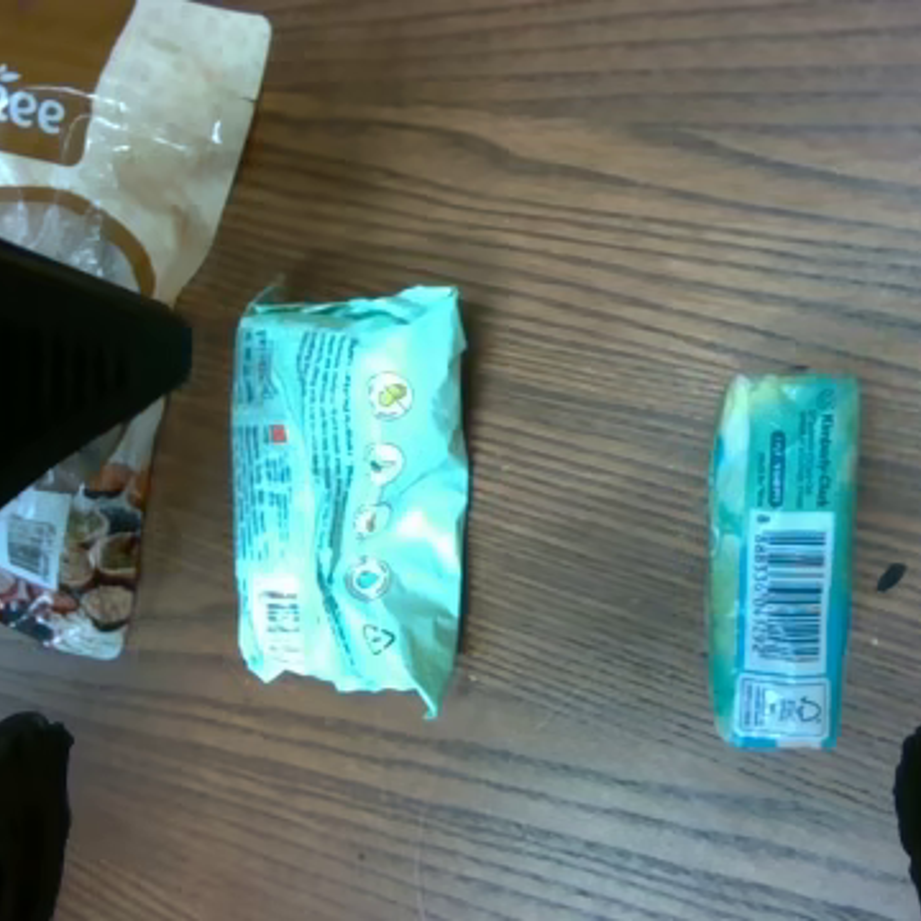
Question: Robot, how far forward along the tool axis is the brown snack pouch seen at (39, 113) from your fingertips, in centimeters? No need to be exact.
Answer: 20 cm.

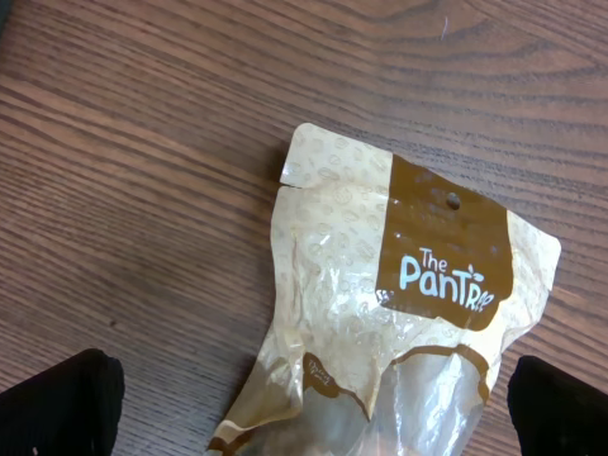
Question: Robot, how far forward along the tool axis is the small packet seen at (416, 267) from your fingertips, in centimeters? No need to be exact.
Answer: 7 cm.

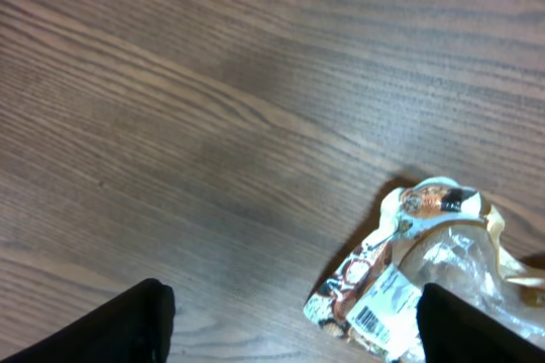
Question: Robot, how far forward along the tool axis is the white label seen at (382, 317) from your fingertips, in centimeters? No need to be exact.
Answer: 9 cm.

